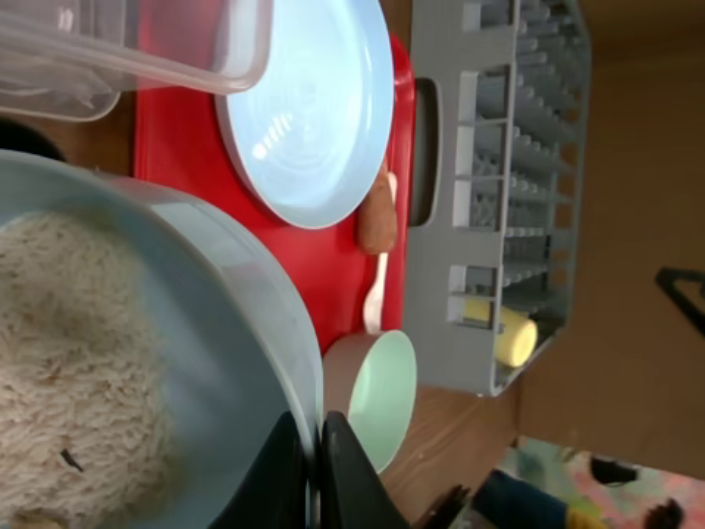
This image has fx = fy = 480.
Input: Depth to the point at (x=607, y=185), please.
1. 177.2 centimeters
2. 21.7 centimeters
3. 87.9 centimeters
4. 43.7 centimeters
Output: 3
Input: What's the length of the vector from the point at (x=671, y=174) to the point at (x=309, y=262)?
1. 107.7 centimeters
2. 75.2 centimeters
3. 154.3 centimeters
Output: 2
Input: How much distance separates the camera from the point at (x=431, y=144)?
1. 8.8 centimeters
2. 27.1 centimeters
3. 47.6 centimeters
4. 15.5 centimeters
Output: 3
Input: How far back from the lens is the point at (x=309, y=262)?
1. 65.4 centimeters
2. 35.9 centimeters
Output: 2
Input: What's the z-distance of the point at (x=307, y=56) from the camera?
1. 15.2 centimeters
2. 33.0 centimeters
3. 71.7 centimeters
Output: 2
